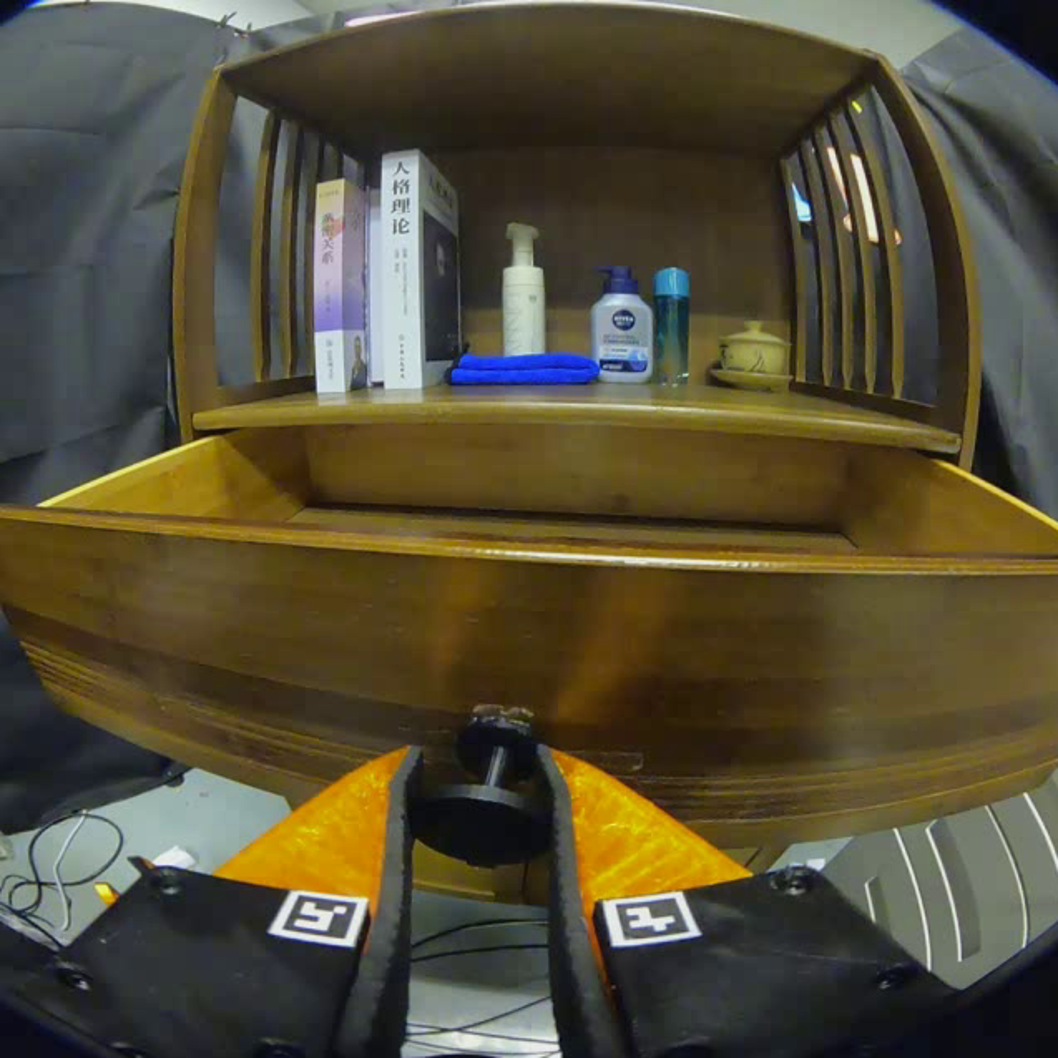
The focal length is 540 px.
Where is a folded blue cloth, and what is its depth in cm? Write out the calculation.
Location: (524, 366)
Edge pixels: (450, 370), (600, 368)
Apparent span = √((600 - 450)² + (370 - 368)²) = 150 px
Physical span ≈ 13.9 cm
Distance = focal length × physical span / apparent span = 540 × 13.9 / 150 = 50.0 cm
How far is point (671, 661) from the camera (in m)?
0.14
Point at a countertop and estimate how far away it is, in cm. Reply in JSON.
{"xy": [580, 411], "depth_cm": 30.7}
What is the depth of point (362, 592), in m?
0.14
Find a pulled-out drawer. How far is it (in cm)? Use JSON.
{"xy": [563, 653], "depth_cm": 14.1}
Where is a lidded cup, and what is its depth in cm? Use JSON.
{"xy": [753, 352], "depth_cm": 48.7}
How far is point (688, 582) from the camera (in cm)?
12.8
